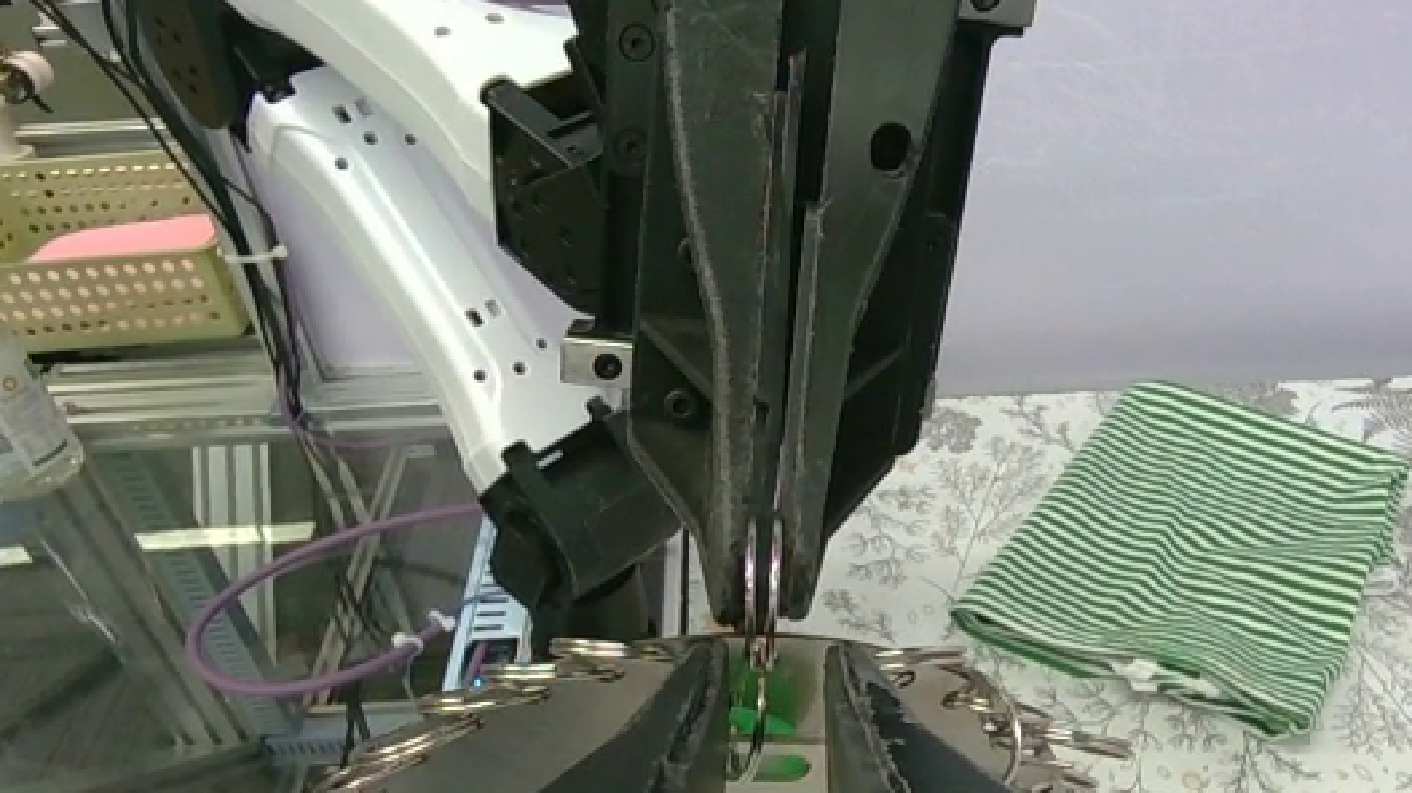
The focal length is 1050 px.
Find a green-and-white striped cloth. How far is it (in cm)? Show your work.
Position in the image: (1193, 561)
Edge pixels: (1041, 502), (1360, 603)
Size in pixels = sqrt((1360 - 1041)**2 + (603 - 502)**2) = 335 px
True size ~ 18.6 cm
Distance = focal length * true size / size in pixels = 1050 * 18.6 / 335 = 58.3 cm
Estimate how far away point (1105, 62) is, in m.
0.683
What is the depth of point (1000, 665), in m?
0.574
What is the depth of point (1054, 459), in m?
0.710
